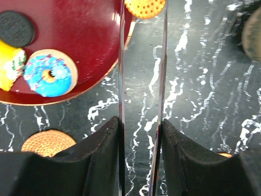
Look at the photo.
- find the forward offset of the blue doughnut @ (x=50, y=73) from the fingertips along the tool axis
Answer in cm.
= 11.2
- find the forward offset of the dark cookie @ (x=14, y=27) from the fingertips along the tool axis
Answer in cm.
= 13.8
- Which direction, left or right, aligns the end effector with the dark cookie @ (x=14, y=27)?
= left
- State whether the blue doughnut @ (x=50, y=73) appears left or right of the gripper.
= left
